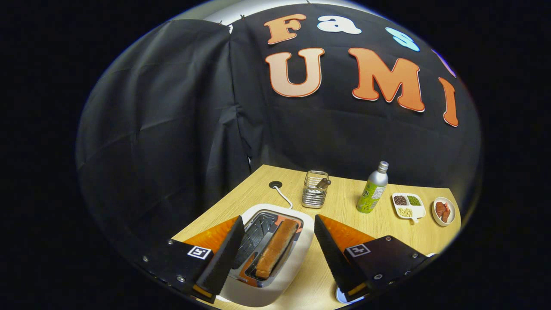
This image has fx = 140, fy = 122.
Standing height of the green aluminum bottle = 19 centimeters
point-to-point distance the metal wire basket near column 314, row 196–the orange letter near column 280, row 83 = 61 centimeters
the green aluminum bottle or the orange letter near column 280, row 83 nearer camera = the green aluminum bottle
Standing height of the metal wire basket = 10 centimeters
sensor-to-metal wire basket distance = 39 centimeters
